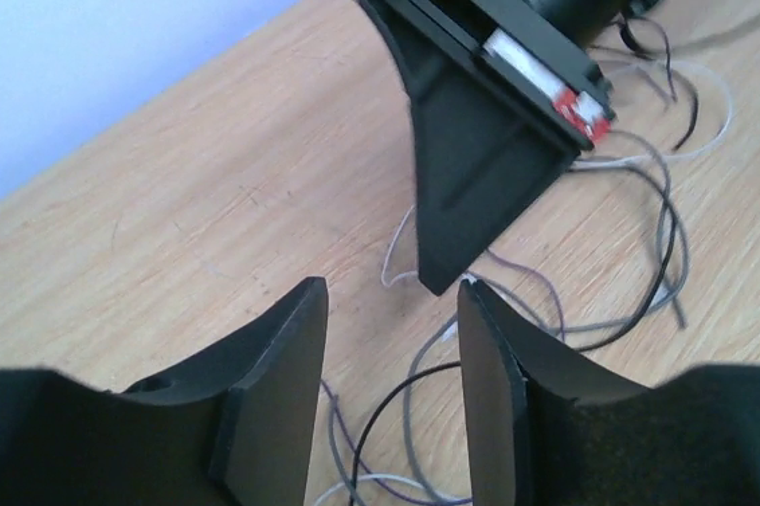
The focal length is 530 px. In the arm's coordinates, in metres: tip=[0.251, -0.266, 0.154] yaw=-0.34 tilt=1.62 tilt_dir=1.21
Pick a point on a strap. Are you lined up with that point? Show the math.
Strap: pixel (756, 22)
Spot straight below the gripper: (445, 467)
Offset right in the image ≈ 0.270 m
Offset up in the image ≈ 0.304 m
Image right, in the arm's axes = (cos(yaw), sin(yaw)) = (cos(-0.34), sin(-0.34)) = (0.943, -0.333)
Image up, in the arm's axes = (-sin(yaw), cos(yaw)) = (0.333, 0.943)
Move = offset right * image right + offset up * image up = 0.270 * (0.943, -0.333) + 0.304 * (0.333, 0.943) = (0.356, 0.197) m
New position = tip + move = (0.251, -0.266) + (0.356, 0.197) = (0.607, -0.069) m
Distance to move = sqrt(0.356^2 + 0.197^2) = 0.407 m
Lined up (within 0.02 m)? 0.407 >= 0.02, so no
